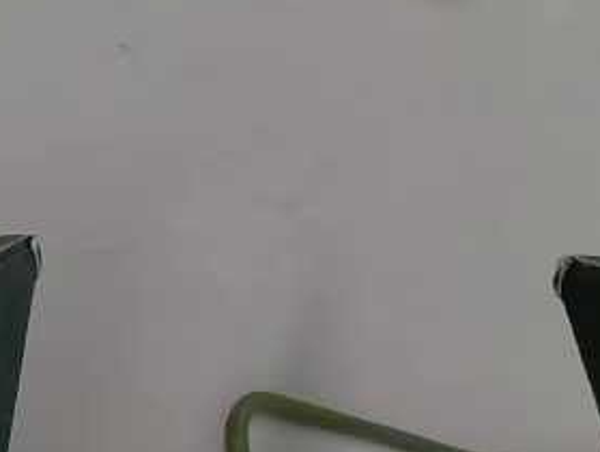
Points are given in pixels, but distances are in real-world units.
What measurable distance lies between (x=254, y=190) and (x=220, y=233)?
1.4cm

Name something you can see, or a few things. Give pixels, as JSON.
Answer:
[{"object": "wire", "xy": [364, 431]}]

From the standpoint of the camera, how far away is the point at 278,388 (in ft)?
0.59

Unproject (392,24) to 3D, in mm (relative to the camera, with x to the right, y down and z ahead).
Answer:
(24, -52, 222)

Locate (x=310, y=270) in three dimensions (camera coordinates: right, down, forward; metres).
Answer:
(0.002, 0.010, 0.192)

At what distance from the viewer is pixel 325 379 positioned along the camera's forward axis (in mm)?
187

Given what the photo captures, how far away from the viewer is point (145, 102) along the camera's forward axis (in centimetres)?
17.3

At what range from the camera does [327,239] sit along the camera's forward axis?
0.645 feet

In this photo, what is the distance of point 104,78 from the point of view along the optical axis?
16.8 cm

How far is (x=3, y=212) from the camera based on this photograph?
0.15 m

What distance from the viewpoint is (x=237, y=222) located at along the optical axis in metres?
0.18

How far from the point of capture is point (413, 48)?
0.23 metres
